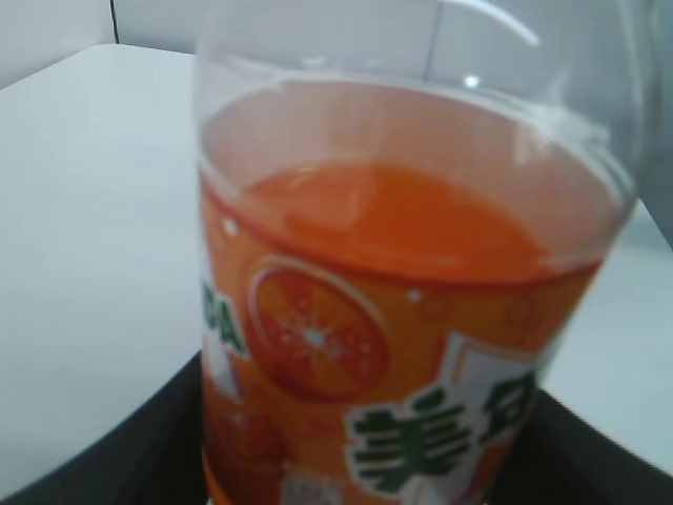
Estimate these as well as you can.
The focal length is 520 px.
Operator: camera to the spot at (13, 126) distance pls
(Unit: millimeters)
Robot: 432mm
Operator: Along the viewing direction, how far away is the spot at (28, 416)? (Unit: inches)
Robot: 8.4in
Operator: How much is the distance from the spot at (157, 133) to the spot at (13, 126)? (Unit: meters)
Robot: 0.115m
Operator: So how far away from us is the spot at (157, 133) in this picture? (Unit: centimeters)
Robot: 44.5cm
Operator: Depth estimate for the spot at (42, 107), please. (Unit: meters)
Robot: 0.469m
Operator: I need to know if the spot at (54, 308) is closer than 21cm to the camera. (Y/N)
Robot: N
